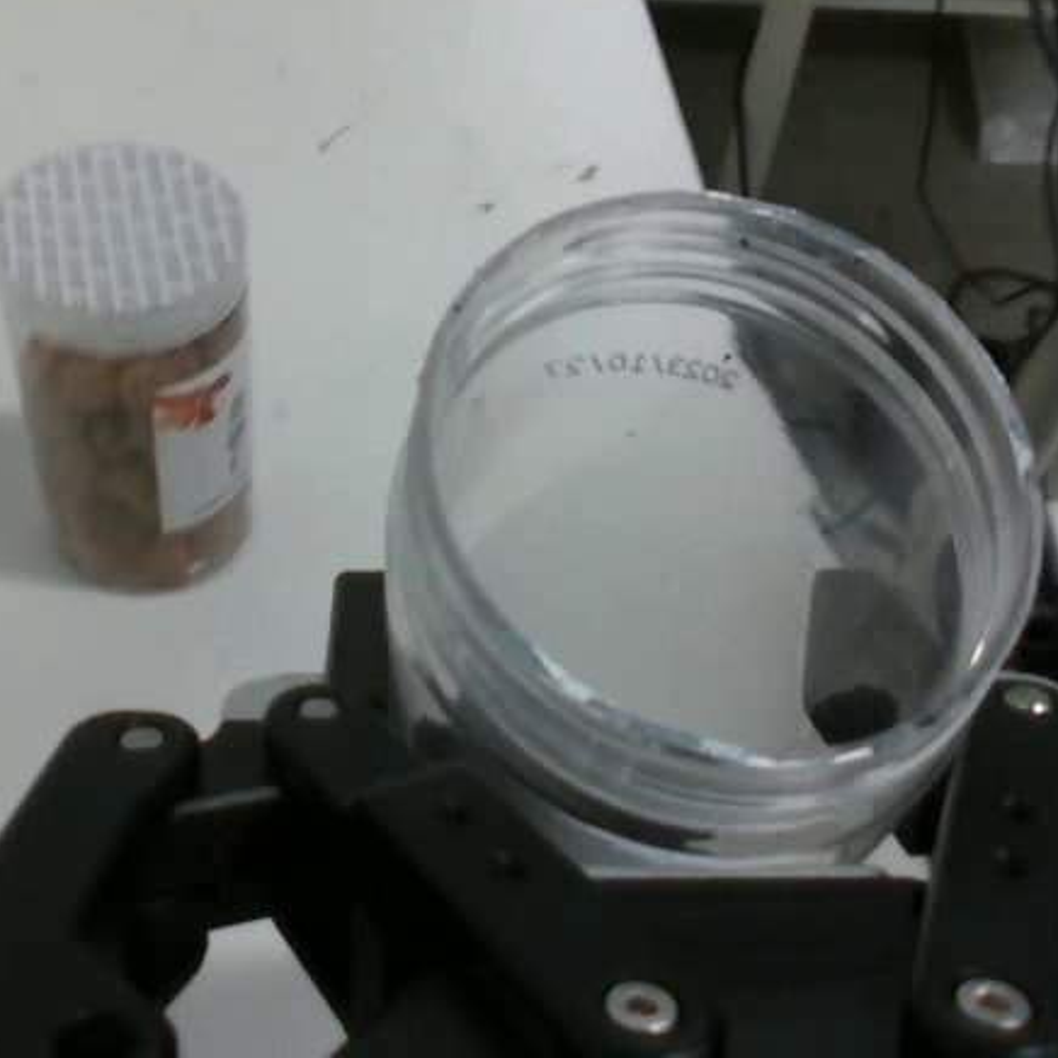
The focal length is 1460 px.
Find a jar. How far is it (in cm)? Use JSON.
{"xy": [117, 239], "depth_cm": 36.3}
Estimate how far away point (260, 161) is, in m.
0.569
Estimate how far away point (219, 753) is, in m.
0.148
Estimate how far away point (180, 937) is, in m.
0.140
